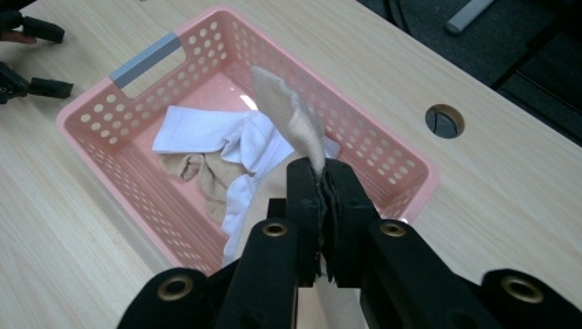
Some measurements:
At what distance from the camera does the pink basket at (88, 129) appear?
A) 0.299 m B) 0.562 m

A) 0.299 m

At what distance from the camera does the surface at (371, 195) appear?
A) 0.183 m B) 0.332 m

B) 0.332 m

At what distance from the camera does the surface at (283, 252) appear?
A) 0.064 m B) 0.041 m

A) 0.064 m

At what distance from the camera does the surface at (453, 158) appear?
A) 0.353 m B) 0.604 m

A) 0.353 m

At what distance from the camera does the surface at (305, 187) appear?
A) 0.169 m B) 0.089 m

B) 0.089 m

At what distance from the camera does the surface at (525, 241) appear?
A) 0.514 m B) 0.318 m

B) 0.318 m

